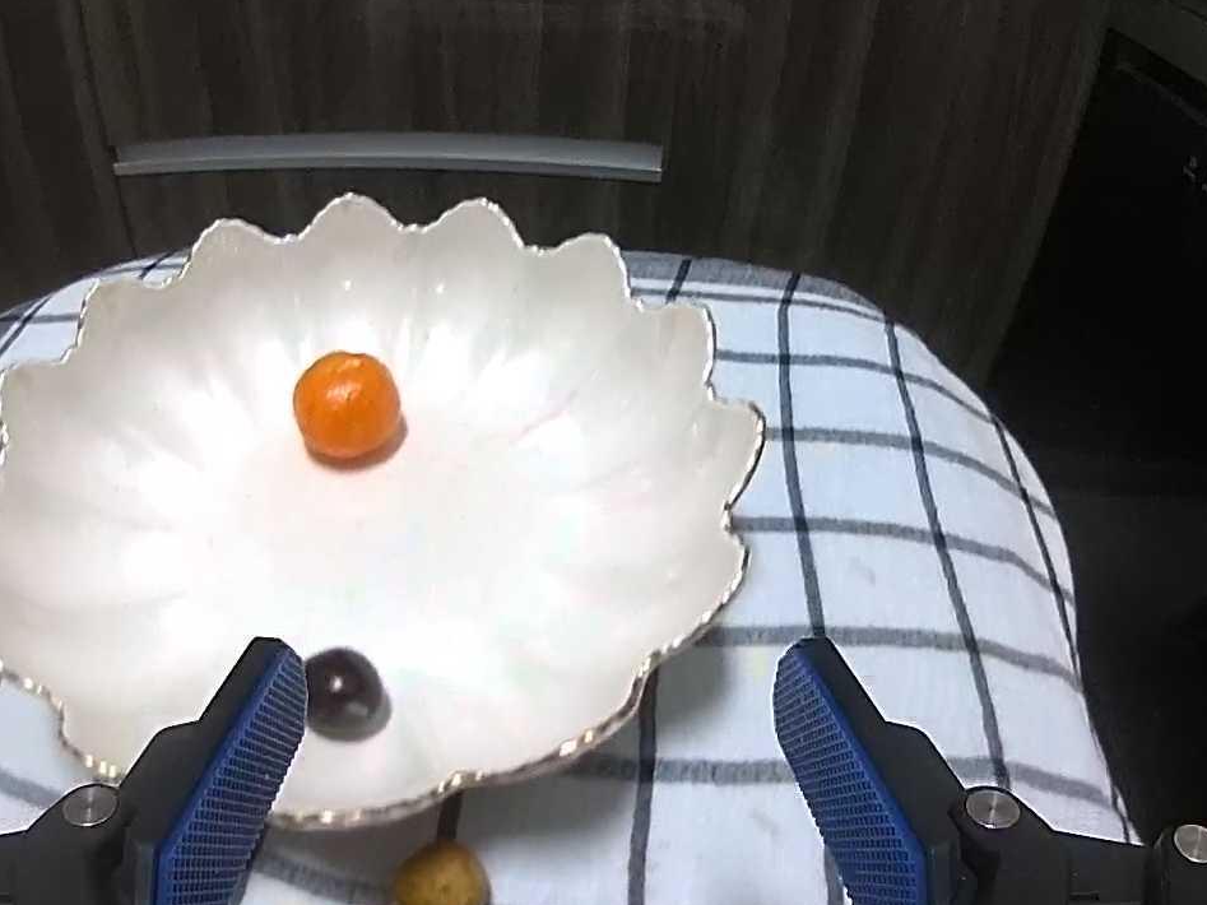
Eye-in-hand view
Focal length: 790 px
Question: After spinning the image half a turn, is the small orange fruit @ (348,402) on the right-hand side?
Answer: yes

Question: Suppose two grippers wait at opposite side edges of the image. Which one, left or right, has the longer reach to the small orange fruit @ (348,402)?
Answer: right

